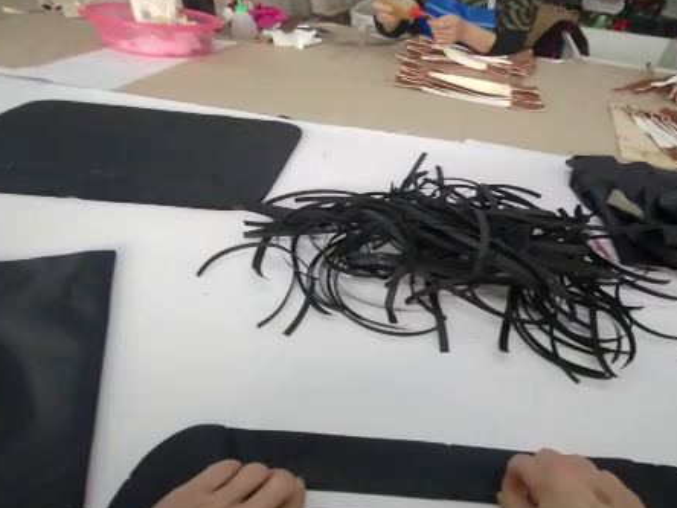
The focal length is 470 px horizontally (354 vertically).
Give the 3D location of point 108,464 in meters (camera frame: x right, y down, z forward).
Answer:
(-0.153, 0.193, 0.365)

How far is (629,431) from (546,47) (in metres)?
1.963

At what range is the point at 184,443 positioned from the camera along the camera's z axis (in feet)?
1.230

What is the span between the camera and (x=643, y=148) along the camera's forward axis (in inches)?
33.22

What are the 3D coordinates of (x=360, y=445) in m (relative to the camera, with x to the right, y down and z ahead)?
(0.020, 0.192, 0.362)

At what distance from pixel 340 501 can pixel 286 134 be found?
0.685 metres

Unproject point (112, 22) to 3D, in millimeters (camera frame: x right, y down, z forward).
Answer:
(-454, -642, 1094)

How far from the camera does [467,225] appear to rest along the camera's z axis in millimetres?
491

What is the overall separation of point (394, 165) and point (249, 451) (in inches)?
21.42

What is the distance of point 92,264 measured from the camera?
0.543 meters

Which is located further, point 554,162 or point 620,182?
point 554,162

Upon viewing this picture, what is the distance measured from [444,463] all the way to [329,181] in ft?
1.627

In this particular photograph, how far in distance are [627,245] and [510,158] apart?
0.299 metres

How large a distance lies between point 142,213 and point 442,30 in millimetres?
954

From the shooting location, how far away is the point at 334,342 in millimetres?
446

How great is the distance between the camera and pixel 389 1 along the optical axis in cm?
114.7

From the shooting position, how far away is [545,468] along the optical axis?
0.282 meters

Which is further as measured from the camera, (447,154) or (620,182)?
(447,154)

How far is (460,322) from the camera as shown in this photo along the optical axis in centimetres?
45.8

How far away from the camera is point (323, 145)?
30.79 inches
